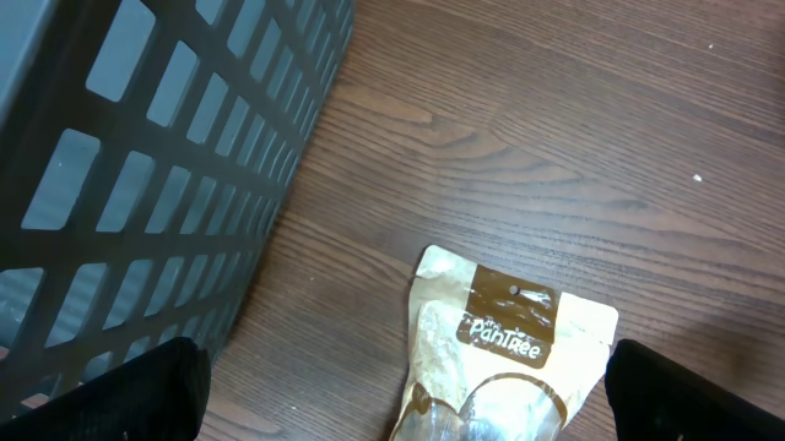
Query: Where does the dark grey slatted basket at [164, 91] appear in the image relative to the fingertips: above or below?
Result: In the image, the dark grey slatted basket at [164, 91] is above the fingertips.
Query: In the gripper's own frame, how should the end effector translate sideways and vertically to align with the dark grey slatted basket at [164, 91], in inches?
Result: Shift 2.8 inches left and 2.1 inches up.
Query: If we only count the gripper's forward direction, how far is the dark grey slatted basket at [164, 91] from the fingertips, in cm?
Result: The dark grey slatted basket at [164, 91]: 5.7 centimetres.
